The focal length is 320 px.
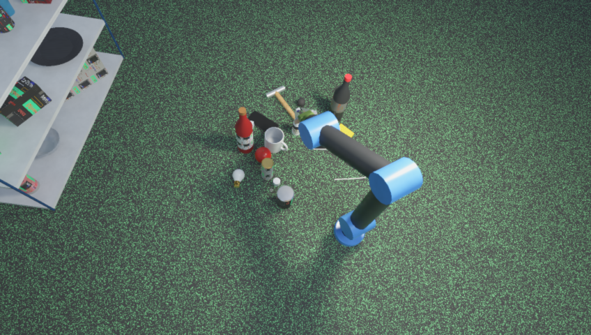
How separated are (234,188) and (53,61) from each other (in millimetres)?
934

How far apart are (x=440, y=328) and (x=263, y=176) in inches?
37.85

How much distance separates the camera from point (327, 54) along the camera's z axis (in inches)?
74.19

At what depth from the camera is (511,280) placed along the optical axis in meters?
1.41

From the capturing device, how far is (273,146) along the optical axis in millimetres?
1512

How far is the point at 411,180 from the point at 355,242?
0.57 metres

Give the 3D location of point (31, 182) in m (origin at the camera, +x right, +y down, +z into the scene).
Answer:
(-1.080, 0.061, 1.326)

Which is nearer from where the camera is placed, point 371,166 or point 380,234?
point 371,166

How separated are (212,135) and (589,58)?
2404 millimetres

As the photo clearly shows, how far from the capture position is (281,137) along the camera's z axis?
157.4 centimetres

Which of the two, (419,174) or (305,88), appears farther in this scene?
(305,88)

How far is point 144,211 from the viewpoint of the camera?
4.570 ft

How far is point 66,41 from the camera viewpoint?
1.44 metres

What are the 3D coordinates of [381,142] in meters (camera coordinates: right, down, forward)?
(0.439, -0.126, 1.657)

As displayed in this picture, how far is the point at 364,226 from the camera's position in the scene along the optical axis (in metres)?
1.22

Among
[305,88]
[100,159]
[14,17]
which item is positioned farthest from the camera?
[305,88]

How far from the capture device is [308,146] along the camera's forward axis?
1133 millimetres

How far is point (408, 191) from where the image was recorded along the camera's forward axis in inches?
35.45

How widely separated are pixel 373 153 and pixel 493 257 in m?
0.92

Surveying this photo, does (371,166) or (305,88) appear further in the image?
(305,88)

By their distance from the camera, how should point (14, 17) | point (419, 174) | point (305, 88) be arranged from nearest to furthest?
point (419, 174) → point (14, 17) → point (305, 88)

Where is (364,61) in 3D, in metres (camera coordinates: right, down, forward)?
(0.403, -0.613, 1.886)

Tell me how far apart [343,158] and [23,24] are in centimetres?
124.6
